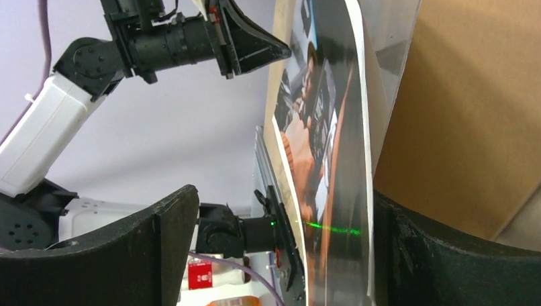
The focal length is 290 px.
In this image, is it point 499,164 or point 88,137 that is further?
point 88,137

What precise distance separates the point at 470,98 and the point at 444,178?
0.144 ft

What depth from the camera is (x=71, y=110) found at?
387 mm

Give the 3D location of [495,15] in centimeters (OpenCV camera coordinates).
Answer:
(9.8, -6.0, 12.5)

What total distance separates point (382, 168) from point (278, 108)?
12.49 inches

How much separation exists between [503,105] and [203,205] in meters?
0.463

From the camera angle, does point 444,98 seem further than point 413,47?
No

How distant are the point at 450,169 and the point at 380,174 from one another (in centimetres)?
6.6

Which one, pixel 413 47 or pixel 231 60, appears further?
pixel 231 60

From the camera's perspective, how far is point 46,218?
1.338 feet

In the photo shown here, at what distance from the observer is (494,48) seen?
124 millimetres

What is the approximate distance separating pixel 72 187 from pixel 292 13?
69.3cm

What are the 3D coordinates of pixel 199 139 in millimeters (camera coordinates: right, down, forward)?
(-175, -32, 730)

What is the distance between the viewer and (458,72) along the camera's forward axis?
0.468ft

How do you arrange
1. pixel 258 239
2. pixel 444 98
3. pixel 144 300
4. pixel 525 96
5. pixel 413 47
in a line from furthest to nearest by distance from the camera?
pixel 258 239
pixel 413 47
pixel 444 98
pixel 525 96
pixel 144 300

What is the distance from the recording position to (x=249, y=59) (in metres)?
0.410

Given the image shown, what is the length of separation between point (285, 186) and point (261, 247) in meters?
0.117

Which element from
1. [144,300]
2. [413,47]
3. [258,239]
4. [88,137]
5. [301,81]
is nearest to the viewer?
[144,300]

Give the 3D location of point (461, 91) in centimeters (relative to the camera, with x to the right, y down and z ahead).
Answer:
(9.5, -3.1, 14.2)

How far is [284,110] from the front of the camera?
465mm

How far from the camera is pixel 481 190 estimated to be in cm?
13.2

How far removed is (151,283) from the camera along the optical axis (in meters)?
0.095

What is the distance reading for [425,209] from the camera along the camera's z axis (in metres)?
0.168
